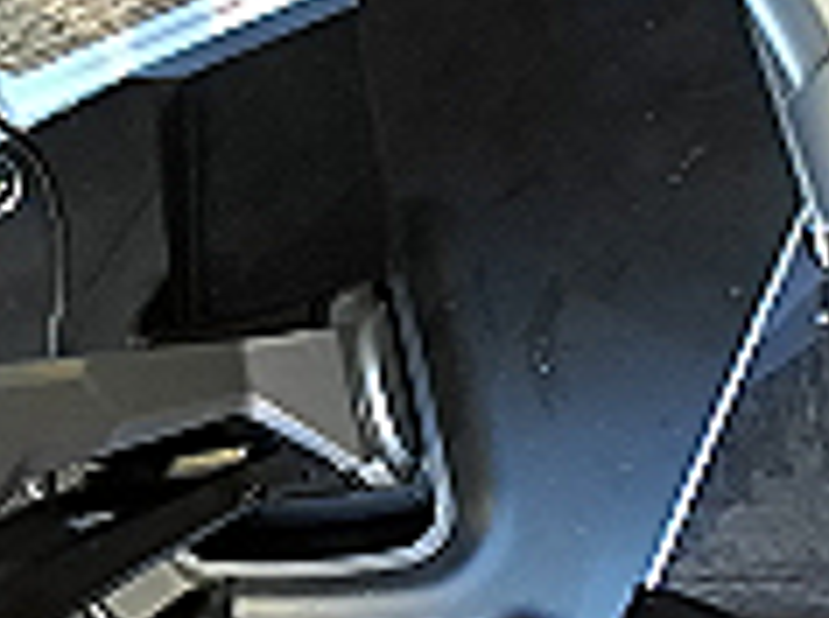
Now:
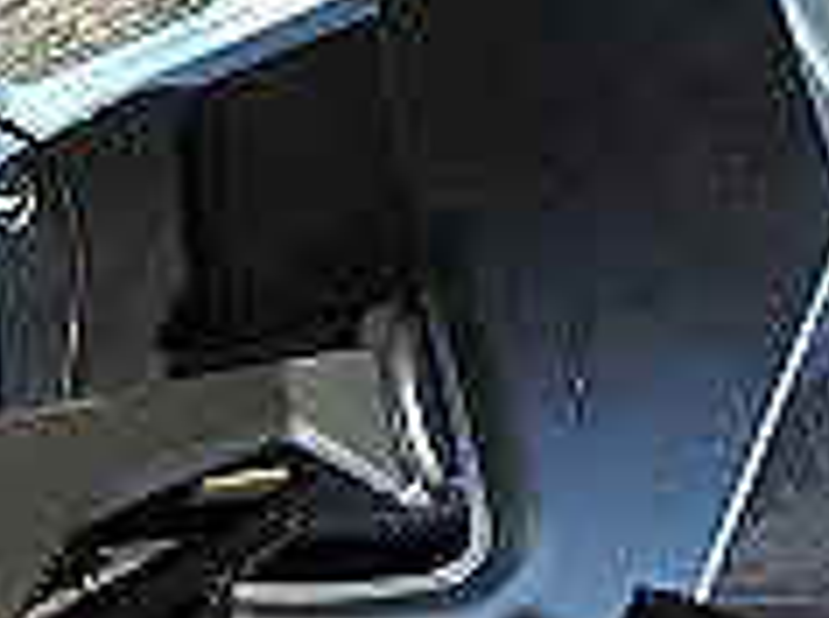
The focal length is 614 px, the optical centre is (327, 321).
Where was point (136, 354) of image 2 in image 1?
[118, 339]
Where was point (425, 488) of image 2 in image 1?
[389, 468]
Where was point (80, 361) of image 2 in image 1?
[66, 346]
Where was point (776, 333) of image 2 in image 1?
[730, 324]
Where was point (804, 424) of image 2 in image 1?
[776, 415]
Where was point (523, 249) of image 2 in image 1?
[491, 238]
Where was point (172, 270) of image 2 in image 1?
[152, 256]
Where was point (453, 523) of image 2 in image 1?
[421, 504]
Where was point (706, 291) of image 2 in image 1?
[666, 280]
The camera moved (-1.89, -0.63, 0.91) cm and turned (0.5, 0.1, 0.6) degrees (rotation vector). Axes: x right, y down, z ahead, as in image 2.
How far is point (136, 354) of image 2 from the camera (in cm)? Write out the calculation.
Match in image 1: (118, 339)
Lens distortion: small
Corrected for the turn = (118, 339) rotated by (-0.5, -0.1, -0.6) degrees = (117, 347)
Parallax in x = 117 - 136 = -19 px
Pixels from centre = 117 - 327 = -210 px
Depth = (focal length · move right - pixels from centre · move ahead) / parallax = (614 · (-1.89) - (-210) · 0.91) / (-19) = (-1160.46 - (-191.1)) / (-19) = -969.36 / (-19) = 51.0 cm
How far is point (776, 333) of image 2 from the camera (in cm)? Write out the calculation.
Match in image 1: (730, 324)
Lens distortion: small
Corrected for the turn = (730, 324) rotated by (-0.5, -0.1, -0.6) degrees = (729, 325)
Parallax in x = 729 - 776 = -47 px
Pixels from centre = 729 - 327 = 402 px
Depth = (focal length · move right - pixels from centre · move ahead) / parallax = (614 · (-1.89) - 402 · 0.91) / (-47) = (-1160.46 - 365.82) / (-47) = -1526.28 / (-47) = 32.5 cm
